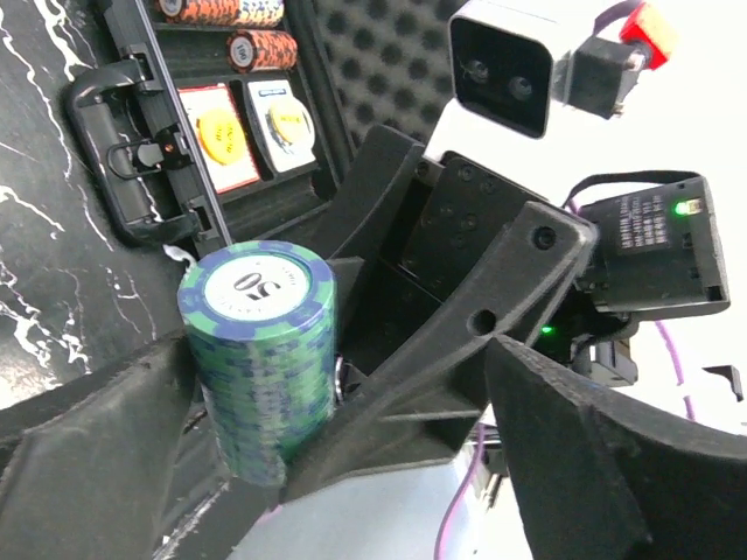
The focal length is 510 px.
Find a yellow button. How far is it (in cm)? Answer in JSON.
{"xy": [221, 131], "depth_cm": 43.6}
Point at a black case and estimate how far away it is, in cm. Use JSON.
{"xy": [128, 117], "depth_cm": 39.3}
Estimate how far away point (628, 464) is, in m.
0.076
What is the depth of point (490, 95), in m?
0.183
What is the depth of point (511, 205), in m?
0.178
